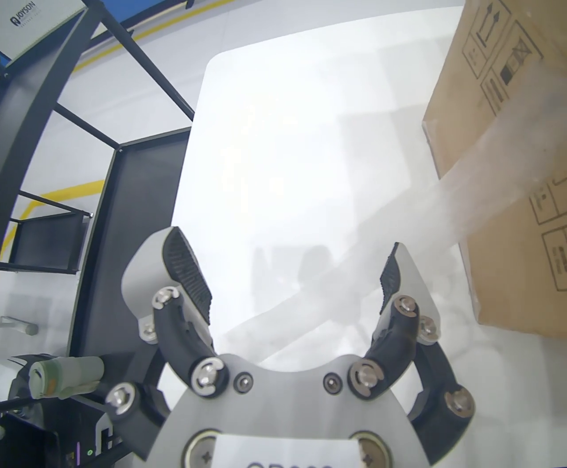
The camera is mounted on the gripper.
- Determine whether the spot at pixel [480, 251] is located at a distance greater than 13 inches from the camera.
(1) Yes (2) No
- (2)
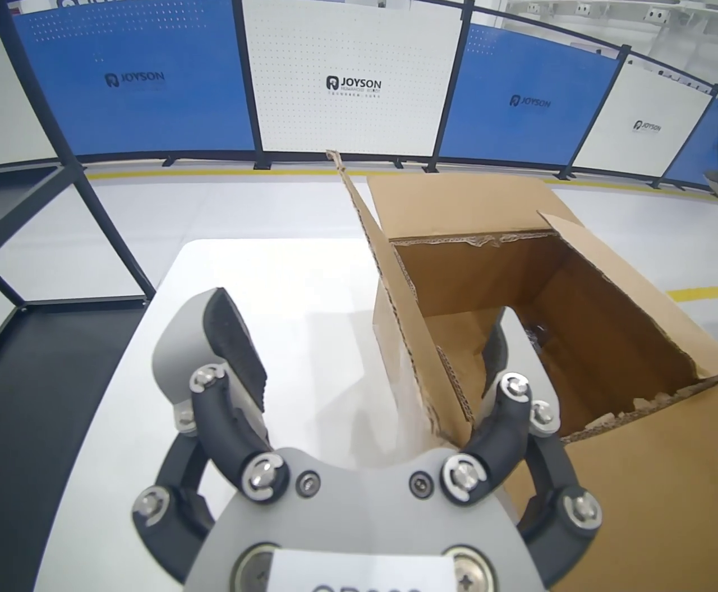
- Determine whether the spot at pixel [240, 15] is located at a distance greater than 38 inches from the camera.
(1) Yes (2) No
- (1)
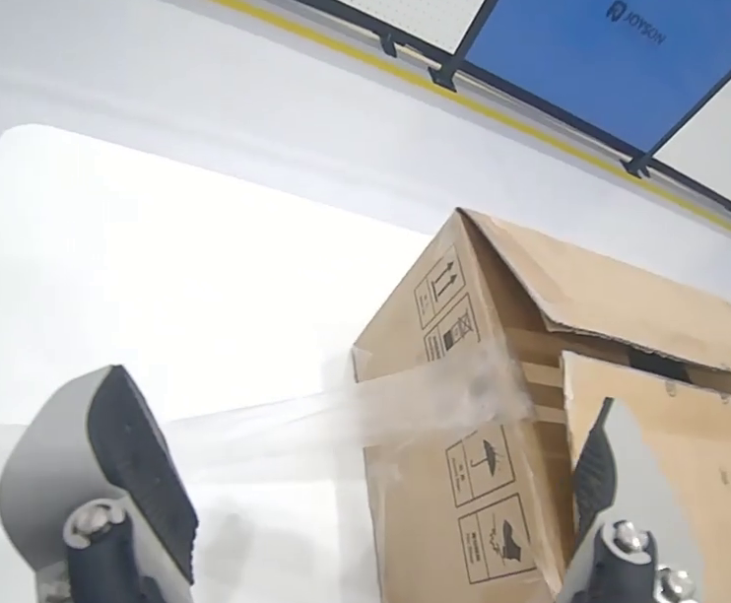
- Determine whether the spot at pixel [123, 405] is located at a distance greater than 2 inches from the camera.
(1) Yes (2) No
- (1)
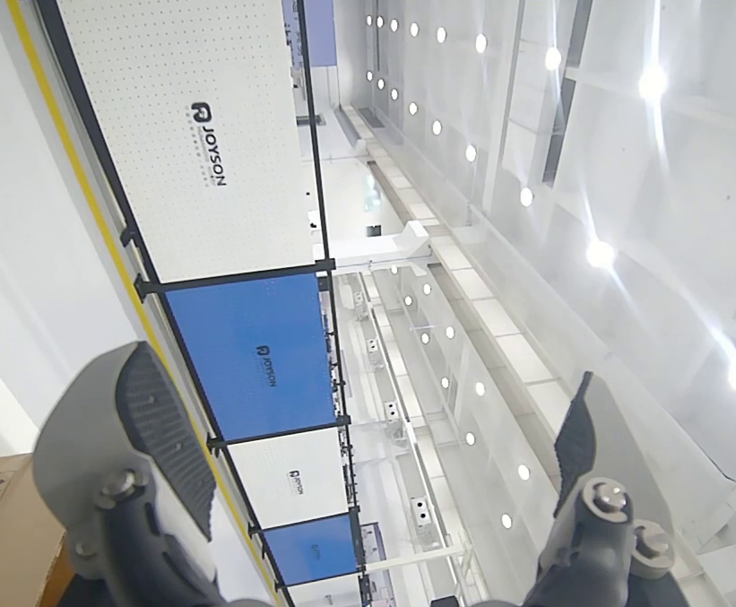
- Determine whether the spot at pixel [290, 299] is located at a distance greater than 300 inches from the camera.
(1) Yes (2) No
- (2)
